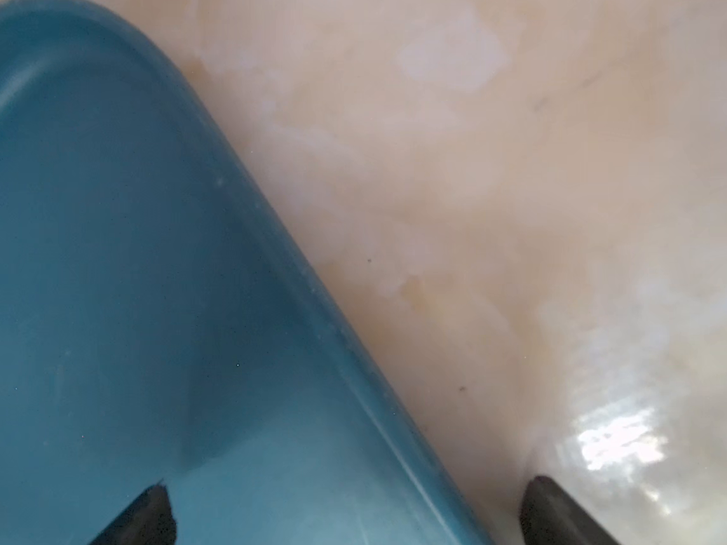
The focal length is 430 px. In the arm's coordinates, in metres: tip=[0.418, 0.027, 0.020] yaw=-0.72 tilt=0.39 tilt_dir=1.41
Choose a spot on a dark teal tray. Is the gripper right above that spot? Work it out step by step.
Dark teal tray: at (40, 296)
Going straight down, the gripper lands at: (346, 491)
Gap right in the image ≈ -0.076 m
Gap up in the image ≈ 0.041 m
Image right, in the arm's axes = (cos(yaw), sin(yaw)) = (cos(-0.72), sin(-0.72)) = (0.752, -0.659)
Image up, in the arm's axes = (-sin(yaw), cos(yaw)) = (0.659, 0.752)
Move = gap right × image right + gap up × image up = -0.076 × (0.752, -0.659) + 0.041 × (0.659, 0.752) = (-0.030, 0.081) m
New position = tip + move = (0.418, 0.027) + (-0.030, 0.081) = (0.388, 0.108) m
Length of the move = √((-0.030)² + 0.081²) = 0.086 m
Lined up (within 0.02 m)? 0.086 ≥ 0.02, so no
